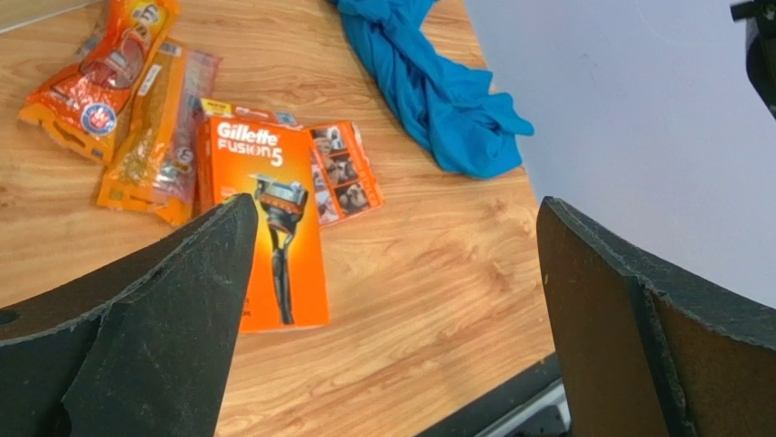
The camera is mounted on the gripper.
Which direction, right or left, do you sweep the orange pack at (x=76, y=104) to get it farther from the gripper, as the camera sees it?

Left.

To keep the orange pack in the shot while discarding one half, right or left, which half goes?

Right.

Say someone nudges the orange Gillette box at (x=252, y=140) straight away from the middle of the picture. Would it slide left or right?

Left.

